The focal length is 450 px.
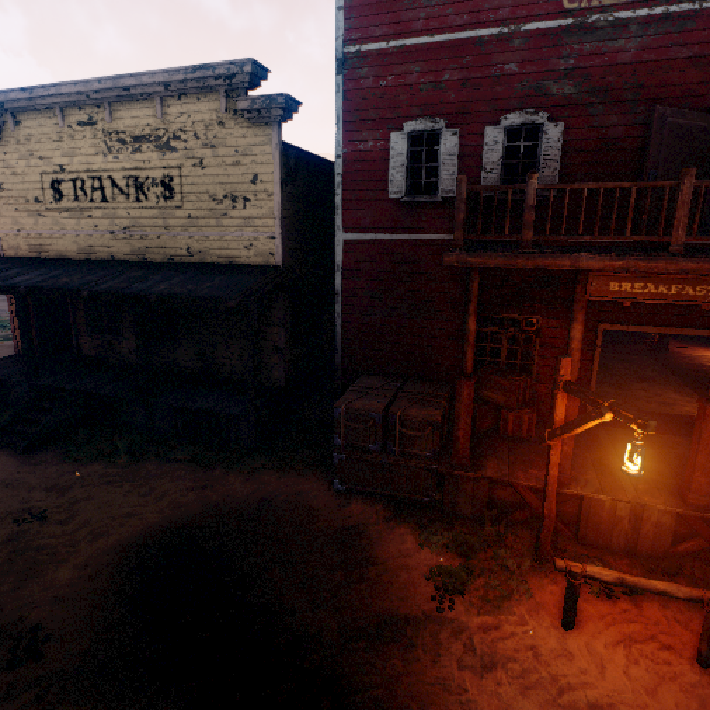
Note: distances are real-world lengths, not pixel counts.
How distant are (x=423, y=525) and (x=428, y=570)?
109 centimetres

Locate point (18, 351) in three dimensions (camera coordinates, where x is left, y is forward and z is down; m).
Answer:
(11.37, 14.93, -0.14)

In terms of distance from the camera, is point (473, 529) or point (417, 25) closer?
point (473, 529)

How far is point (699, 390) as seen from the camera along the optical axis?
12.5 meters

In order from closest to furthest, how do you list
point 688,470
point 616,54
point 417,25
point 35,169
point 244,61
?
1. point 688,470
2. point 616,54
3. point 417,25
4. point 244,61
5. point 35,169

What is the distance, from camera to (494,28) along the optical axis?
8.67 meters

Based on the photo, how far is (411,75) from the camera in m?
9.34

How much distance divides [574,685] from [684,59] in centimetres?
1007

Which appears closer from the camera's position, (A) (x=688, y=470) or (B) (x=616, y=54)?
(A) (x=688, y=470)

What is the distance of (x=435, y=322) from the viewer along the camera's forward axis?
10535mm

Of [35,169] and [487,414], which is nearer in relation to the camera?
[487,414]

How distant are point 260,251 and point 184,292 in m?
2.40

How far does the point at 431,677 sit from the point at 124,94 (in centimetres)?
1376

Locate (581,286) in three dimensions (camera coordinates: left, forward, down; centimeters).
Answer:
(-348, 695, -106)

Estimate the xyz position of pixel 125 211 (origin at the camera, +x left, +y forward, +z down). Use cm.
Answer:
(644, 1226, -404)

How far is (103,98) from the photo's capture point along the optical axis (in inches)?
451

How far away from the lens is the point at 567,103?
28.4ft

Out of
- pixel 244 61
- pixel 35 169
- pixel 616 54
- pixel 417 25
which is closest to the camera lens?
pixel 616 54

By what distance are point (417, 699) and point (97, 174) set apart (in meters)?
13.9

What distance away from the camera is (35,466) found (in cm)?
992

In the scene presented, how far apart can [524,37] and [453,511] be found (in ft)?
30.2

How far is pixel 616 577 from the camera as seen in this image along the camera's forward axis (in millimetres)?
5895

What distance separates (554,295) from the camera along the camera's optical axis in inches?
378
